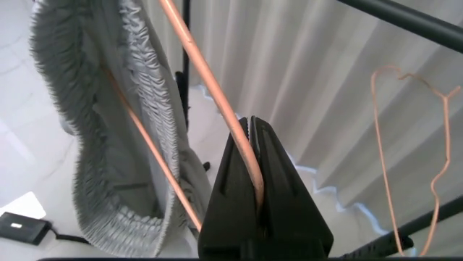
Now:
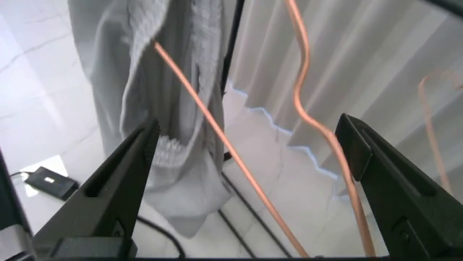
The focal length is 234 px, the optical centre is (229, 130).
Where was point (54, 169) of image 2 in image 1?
[22, 211]
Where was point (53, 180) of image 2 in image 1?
[20, 225]
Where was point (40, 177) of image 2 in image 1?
[6, 225]
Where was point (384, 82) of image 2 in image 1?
[342, 73]
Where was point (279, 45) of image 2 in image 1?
[240, 49]
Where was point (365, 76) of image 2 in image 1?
[324, 69]
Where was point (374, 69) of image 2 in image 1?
[331, 61]
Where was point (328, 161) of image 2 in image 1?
[305, 155]
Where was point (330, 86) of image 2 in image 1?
[294, 83]
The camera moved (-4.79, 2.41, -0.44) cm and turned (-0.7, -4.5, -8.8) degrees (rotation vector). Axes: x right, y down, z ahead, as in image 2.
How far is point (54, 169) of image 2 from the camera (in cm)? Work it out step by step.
Same point in image 1: (22, 211)
Lens distortion: too large to triangulate
Estimated depth ≈ 113.1 cm
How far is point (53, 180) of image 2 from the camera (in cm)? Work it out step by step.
Same point in image 1: (20, 225)
Lens distortion: too large to triangulate
Estimated depth ≈ 106.2 cm
